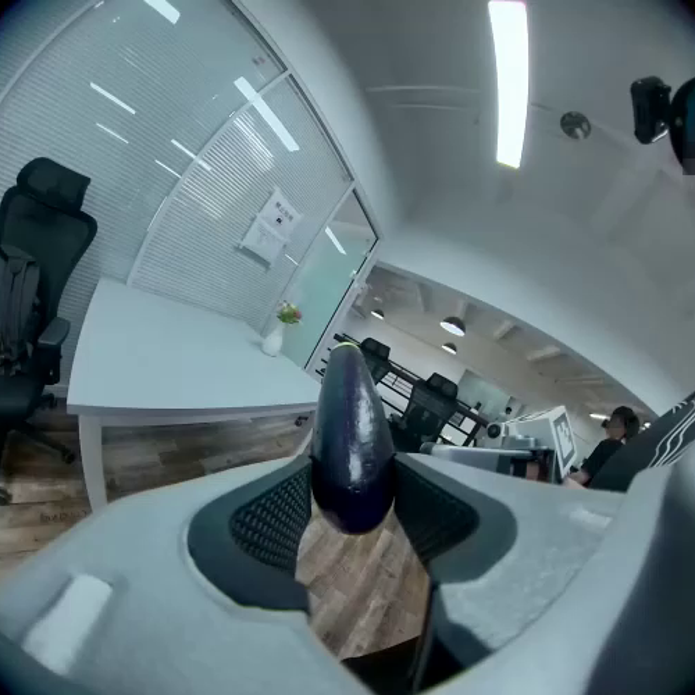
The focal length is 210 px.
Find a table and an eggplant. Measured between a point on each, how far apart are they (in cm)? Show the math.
Table: pixel (181, 369), depth ≈ 53.8 cm
Eggplant: pixel (353, 431), depth ≈ 10.0 cm
Difference across the image ≈ 55.1 cm
Depth difference = 53.8 - 10.0 = 43.8 cm
Total distance = √(difference across the image² + depth difference²) = √(55.1² + 43.8²) = 70.4 cm
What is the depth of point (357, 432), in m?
0.100
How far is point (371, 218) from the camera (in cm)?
227.8
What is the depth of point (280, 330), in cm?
114.2
